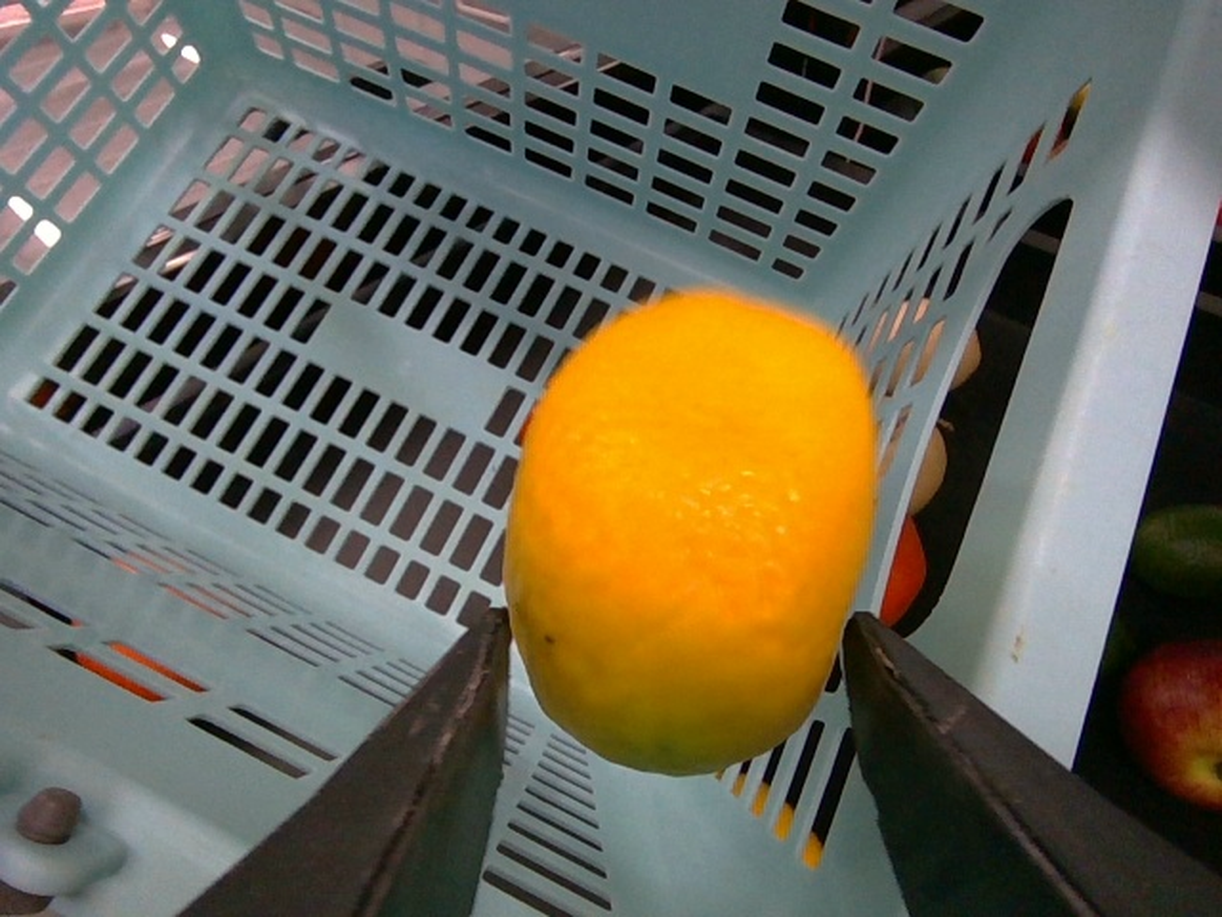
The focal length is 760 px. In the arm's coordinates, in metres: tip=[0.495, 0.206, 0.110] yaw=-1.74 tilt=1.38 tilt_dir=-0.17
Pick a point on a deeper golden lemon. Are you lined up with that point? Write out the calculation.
Deeper golden lemon: pixel (694, 505)
Going straight down, the gripper lands at: (671, 638)
Error right in the picture ≈ 0.002 m
Error up in the picture ≈ 0.002 m
Picture right, in the arm's axes = (cos(yaw), sin(yaw)) = (cos(-1.74), sin(-1.74)) = (-0.168, -0.986)
Picture up, in the arm's axes = (-sin(yaw), cos(yaw)) = (0.986, -0.168)
Move = error right · picture right + error up · picture up = 0.002 · (-0.168, -0.986) + 0.002 · (0.986, -0.168) = (0.002, -0.002) m
Goal = tip + move = (0.495, 0.206) + (0.002, -0.002) = (0.497, 0.204) m
Length of the move = √(0.002² + (-0.002)²) = 0.003 m
Lined up (within 0.02 m)? 0.003 < 0.02, so yes
